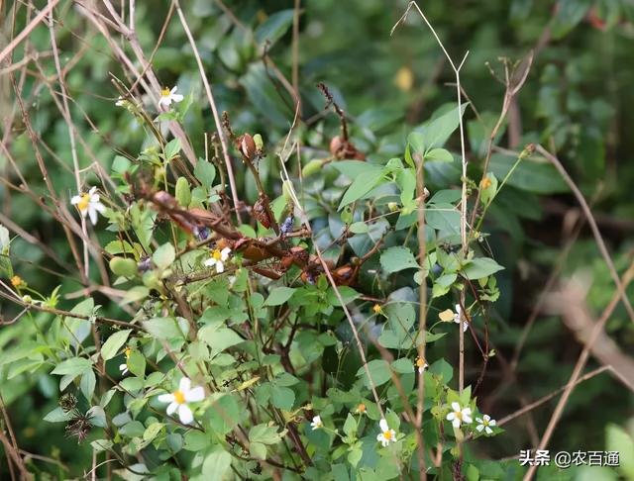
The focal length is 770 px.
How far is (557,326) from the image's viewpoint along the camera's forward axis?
190cm

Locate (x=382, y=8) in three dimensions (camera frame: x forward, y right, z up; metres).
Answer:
(2.30, 0.20, 0.69)

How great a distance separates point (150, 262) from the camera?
2.49 ft

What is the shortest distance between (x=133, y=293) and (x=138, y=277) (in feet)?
0.19

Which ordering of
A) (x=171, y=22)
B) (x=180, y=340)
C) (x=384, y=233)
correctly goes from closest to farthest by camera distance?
(x=180, y=340), (x=384, y=233), (x=171, y=22)

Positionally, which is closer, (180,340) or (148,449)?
(180,340)

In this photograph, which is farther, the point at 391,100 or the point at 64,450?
the point at 391,100

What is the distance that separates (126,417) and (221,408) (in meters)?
0.21

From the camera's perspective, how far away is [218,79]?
1364 millimetres

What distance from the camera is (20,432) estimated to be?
55.4 inches

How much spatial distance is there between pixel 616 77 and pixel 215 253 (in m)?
1.73

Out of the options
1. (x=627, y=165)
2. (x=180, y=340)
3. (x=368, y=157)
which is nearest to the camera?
(x=180, y=340)

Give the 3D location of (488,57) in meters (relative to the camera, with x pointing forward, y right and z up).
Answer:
(2.03, 0.45, 0.48)

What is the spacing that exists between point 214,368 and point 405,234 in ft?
1.11

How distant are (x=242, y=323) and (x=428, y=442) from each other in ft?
0.84

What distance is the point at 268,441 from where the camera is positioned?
0.78 meters

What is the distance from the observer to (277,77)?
1.37 meters

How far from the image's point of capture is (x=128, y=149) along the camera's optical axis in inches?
53.3

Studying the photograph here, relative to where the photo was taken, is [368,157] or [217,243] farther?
[368,157]

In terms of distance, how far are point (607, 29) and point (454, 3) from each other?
0.54m

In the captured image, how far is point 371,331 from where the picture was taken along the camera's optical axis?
3.14 feet

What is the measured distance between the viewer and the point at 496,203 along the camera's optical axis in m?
1.27

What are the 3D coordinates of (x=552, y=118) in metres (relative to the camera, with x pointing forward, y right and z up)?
(1.54, 0.47, 0.25)
